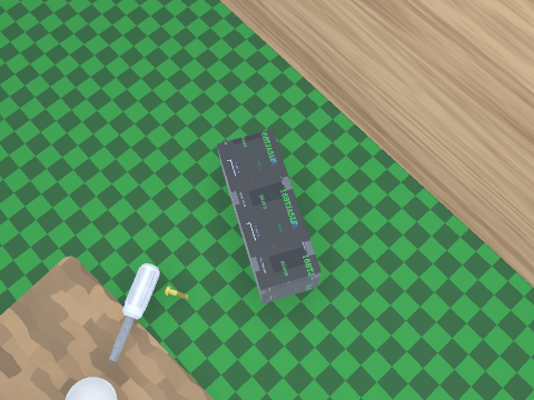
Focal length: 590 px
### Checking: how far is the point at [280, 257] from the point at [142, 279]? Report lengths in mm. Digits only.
134

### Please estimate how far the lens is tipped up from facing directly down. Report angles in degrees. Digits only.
21

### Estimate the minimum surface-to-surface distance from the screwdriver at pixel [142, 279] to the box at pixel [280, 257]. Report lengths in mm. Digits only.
84

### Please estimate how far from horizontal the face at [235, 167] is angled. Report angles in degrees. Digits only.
0

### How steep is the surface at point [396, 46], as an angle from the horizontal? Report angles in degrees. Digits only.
90

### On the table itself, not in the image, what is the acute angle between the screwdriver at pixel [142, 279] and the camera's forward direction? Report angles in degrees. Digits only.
22

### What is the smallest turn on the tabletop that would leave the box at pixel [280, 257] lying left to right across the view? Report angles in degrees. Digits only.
73

